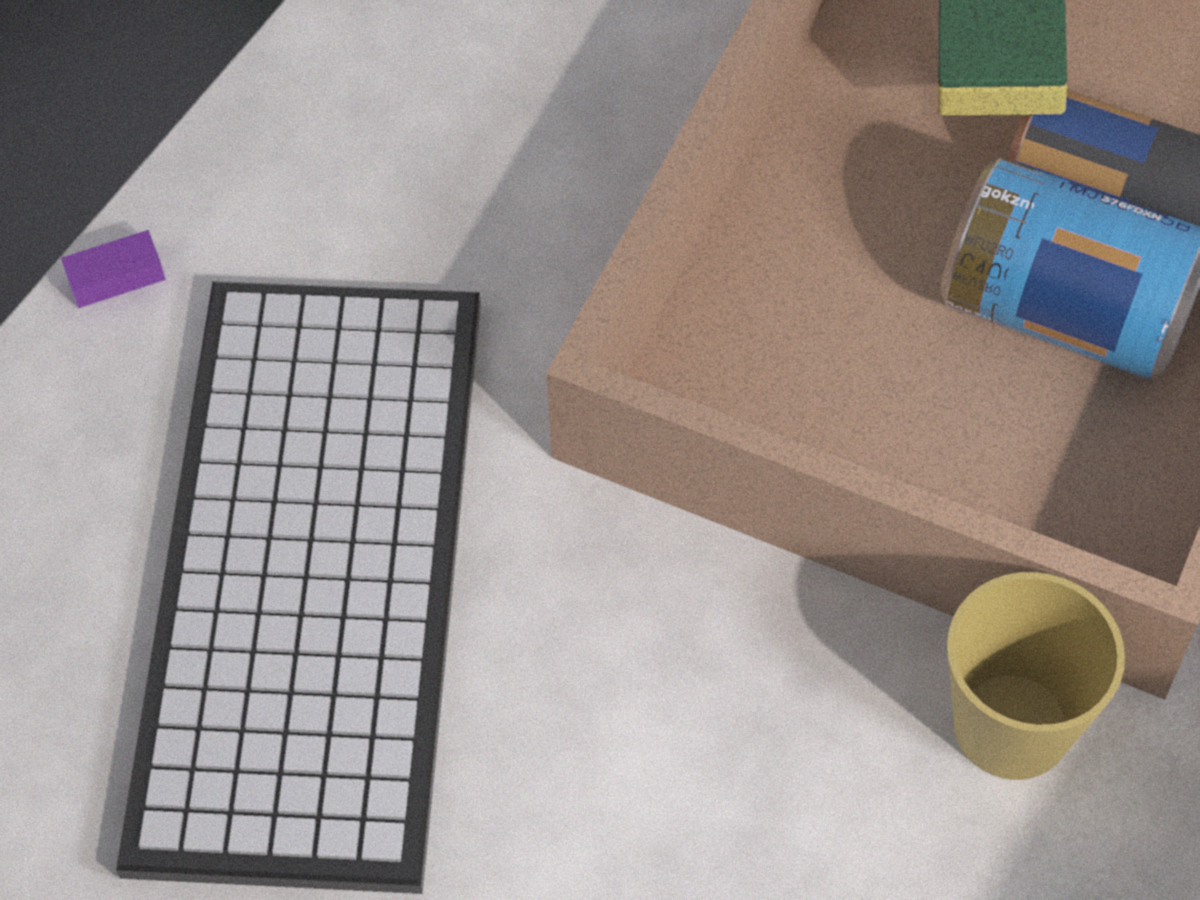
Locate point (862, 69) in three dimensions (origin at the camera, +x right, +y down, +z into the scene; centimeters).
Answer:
(13.4, -19.5, 128.6)

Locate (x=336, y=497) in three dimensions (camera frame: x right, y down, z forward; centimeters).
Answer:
(-12.0, 2.2, 114.8)

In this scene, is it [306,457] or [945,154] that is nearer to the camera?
[306,457]

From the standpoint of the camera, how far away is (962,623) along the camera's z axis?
1.052 metres

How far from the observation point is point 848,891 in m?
1.068

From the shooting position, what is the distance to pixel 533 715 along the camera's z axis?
111.1 centimetres

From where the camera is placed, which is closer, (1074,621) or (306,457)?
(1074,621)

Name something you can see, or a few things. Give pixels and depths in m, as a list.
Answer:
- can (1074, 268): 1.142 m
- cup (1029, 671): 1.107 m

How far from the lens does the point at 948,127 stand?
4.156 ft

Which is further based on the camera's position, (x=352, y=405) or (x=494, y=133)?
(x=494, y=133)

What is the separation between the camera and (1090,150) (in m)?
1.197

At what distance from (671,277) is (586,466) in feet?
0.354

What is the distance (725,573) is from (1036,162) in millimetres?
255

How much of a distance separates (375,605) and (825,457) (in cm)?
21.1

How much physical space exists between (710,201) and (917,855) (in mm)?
343

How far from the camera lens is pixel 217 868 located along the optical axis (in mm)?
1062

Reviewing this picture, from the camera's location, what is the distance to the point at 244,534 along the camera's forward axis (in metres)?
1.141

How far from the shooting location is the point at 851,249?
1.230 m
